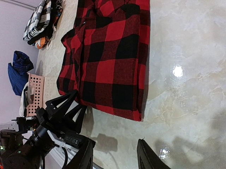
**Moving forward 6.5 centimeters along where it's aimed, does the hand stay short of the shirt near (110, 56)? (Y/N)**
Y

